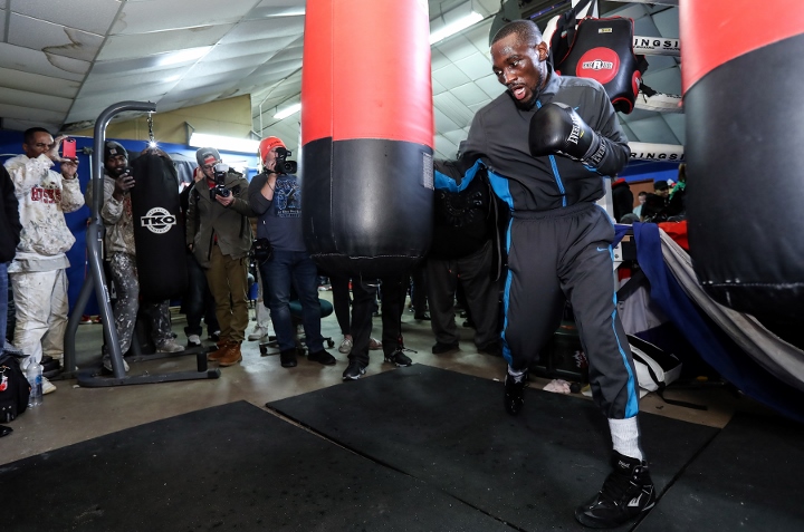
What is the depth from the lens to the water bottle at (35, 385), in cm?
272.1
